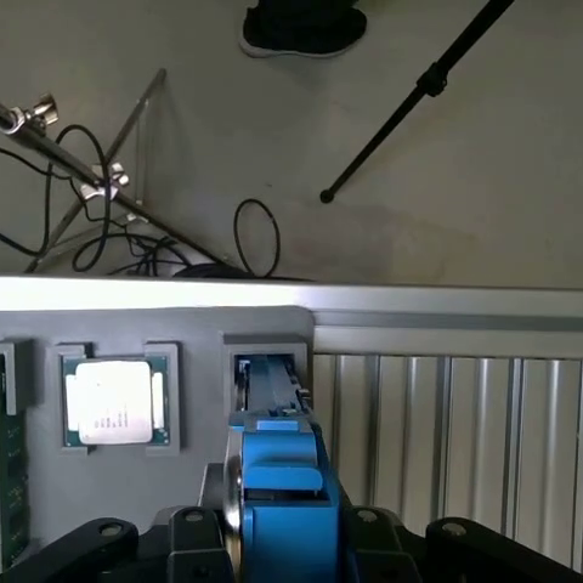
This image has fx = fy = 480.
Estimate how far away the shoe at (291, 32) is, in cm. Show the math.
True span ≈ 27.8 cm
Edge pixels: (242, 33), (363, 32)
Span in pixels = √((363 − 242)² + (33 − 32)²) = 121 px
Distance = focal length × true span ÷ span in pixels = 480 × 27.8 ÷ 121 = 110.3 cm
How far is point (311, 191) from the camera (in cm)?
109.2
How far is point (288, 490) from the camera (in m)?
0.101
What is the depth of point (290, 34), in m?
1.087
